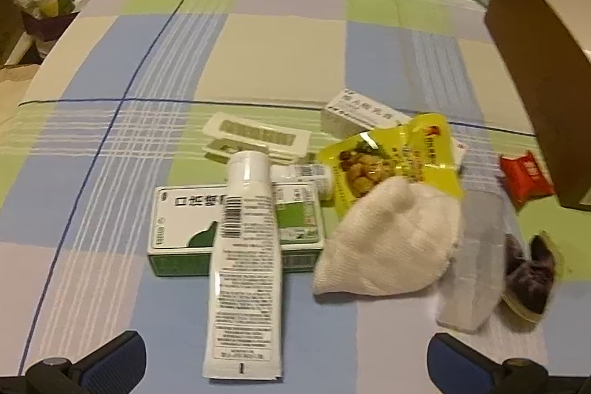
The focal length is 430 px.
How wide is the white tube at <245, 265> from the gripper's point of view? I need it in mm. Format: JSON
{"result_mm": 43}
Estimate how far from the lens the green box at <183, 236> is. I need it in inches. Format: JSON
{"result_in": 10.8}
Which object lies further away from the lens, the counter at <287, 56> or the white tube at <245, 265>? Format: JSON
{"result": "counter"}
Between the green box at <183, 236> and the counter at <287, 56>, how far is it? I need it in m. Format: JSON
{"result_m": 0.261}
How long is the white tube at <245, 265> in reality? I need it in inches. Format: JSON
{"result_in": 5.5}
